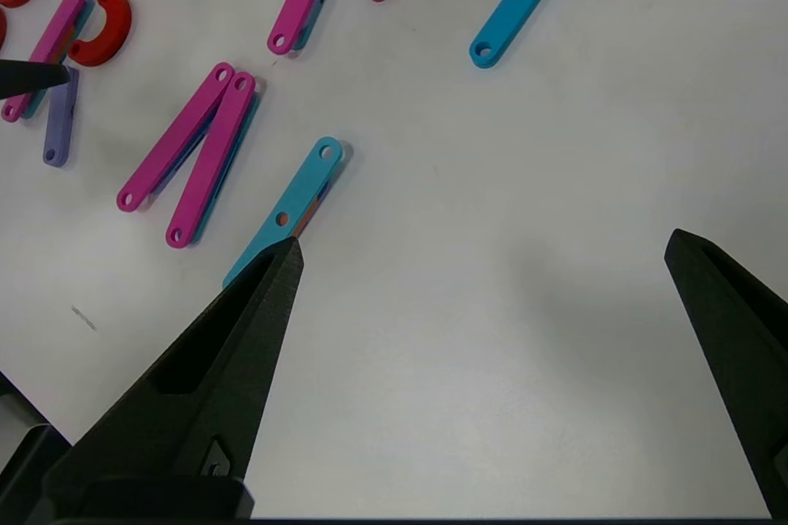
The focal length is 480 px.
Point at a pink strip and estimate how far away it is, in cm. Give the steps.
Pixel: (150, 172)
Endpoints: (122, 209), (231, 66)
Size in pixels = sqrt((231 - 122)^2 + (209 - 66)^2) = 180 px
Real size: about 12.9 cm
Depth = focal length * real size / size in pixels = 480 * 12.9 / 180 = 34.4 cm
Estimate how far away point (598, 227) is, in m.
0.252
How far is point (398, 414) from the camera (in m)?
0.263
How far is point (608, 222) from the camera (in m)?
0.251
